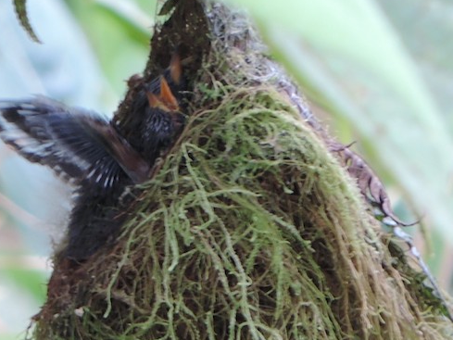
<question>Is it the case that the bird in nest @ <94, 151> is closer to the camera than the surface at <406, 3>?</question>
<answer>No.</answer>
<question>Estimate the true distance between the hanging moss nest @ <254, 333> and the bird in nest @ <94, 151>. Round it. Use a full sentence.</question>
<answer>A string stretched from the hanging moss nest @ <254, 333> to the bird in nest @ <94, 151> would measure 7 centimetres.</answer>
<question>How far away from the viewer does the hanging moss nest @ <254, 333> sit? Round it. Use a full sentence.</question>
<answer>From the lens, the hanging moss nest @ <254, 333> is about 30 centimetres away.</answer>
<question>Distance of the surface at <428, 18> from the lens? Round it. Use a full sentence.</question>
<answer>The range from the camera to the surface at <428, 18> is 19 centimetres.</answer>
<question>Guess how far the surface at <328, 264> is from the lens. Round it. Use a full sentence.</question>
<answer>Along the camera's viewing axis, the surface at <328, 264> is 31 centimetres out.</answer>
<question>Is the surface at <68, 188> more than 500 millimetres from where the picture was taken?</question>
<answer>No.</answer>
